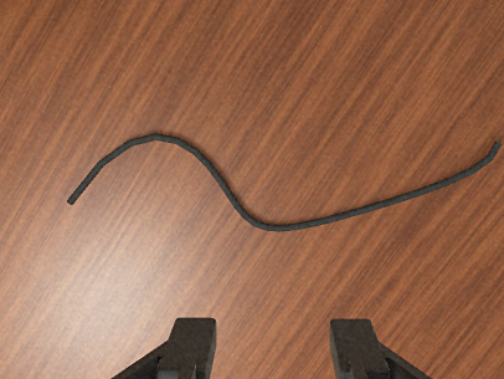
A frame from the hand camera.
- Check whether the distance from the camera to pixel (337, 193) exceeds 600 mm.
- No
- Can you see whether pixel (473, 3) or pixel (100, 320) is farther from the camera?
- Pixel (100, 320)
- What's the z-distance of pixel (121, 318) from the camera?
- About 391 mm
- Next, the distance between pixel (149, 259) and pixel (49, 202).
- About 81 mm
